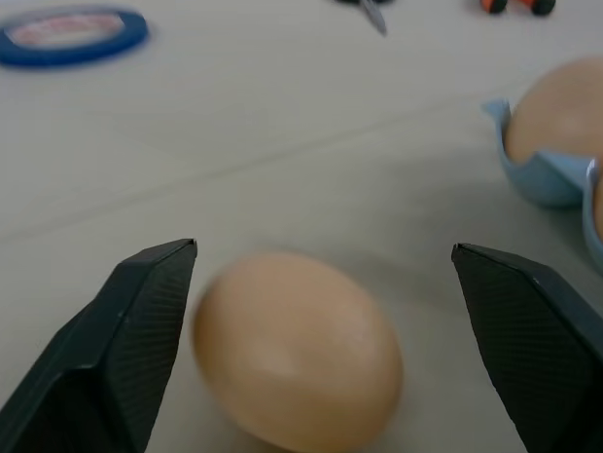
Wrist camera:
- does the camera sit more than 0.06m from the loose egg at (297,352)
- yes
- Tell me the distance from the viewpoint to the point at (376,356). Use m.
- The z-distance from the camera to the point at (376,356) is 0.083m.
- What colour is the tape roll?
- Blue
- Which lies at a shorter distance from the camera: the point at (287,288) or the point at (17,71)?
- Looking at the point at (287,288) and the point at (17,71), the camera sits closer to the point at (287,288).
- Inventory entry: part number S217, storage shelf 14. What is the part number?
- The part number is S217.
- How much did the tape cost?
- Can't tell from the photo
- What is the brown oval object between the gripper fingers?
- An egg
